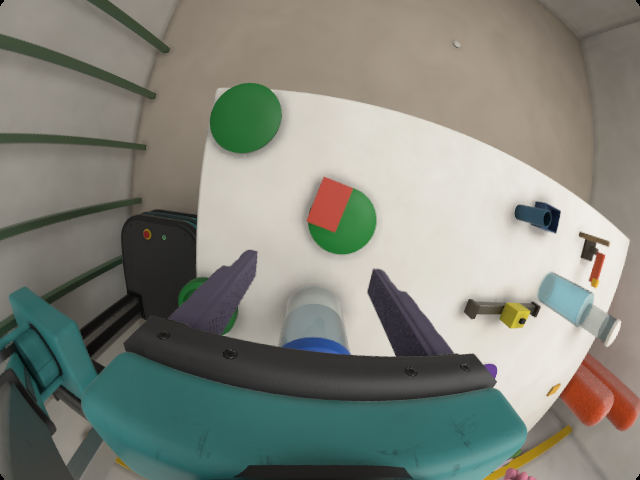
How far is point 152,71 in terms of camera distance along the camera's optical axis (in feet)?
2.924

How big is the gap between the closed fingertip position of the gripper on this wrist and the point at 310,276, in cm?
20.2

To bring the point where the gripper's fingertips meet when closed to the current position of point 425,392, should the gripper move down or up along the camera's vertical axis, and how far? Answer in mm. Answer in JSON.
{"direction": "down", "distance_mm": 18}

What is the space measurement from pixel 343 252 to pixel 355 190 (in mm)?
101

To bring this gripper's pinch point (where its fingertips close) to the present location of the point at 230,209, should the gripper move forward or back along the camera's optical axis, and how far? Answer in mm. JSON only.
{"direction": "forward", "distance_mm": 168}

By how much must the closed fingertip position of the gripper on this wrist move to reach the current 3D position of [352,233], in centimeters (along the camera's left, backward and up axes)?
(-5.6, -16.8, 3.9)

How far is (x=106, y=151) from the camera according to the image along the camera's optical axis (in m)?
0.791

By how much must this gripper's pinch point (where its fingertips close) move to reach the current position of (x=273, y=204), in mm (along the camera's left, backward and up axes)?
(69, -168, 85)

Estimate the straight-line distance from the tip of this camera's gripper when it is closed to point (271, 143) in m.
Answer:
0.242

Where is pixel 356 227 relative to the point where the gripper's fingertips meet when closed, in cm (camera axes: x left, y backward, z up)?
(-6.3, -16.5, 4.8)

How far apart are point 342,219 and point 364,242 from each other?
5.3 centimetres

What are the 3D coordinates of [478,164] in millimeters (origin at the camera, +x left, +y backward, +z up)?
(-294, -360, 140)

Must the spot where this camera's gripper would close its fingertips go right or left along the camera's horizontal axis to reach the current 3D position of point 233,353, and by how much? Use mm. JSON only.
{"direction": "left", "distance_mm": 21}

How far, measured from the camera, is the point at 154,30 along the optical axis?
0.739m

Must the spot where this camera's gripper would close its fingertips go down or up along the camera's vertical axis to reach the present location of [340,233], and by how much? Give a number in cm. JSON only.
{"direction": "up", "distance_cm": 3.9}

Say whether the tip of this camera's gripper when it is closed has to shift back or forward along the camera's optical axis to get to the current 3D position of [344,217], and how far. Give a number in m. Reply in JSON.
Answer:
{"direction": "forward", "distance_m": 0.161}

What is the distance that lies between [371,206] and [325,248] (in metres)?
0.099

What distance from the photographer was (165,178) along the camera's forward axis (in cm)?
105.5

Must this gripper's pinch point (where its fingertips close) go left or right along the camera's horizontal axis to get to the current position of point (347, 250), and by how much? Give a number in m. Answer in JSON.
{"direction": "right", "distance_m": 0.050}

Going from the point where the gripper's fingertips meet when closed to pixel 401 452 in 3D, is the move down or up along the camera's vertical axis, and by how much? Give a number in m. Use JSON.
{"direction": "down", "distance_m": 0.020}
